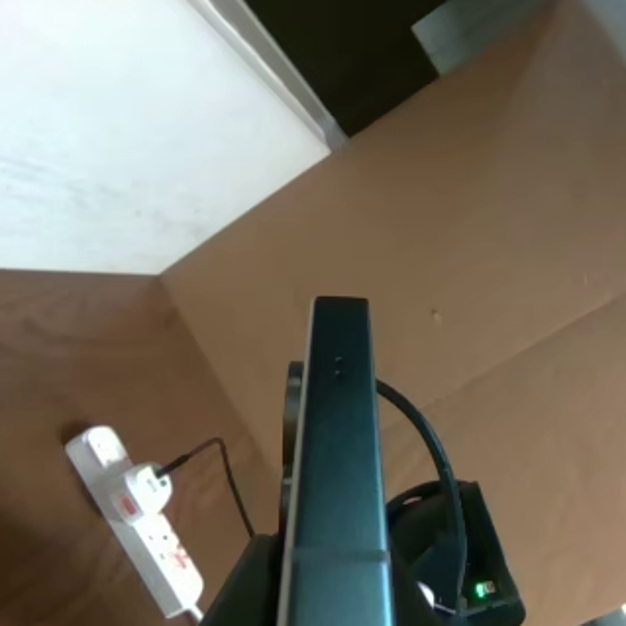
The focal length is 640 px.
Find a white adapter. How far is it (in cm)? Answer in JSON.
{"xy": [130, 491], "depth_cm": 60.7}
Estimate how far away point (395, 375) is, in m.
0.98
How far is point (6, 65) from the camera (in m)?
0.42
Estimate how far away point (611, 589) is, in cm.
92.2
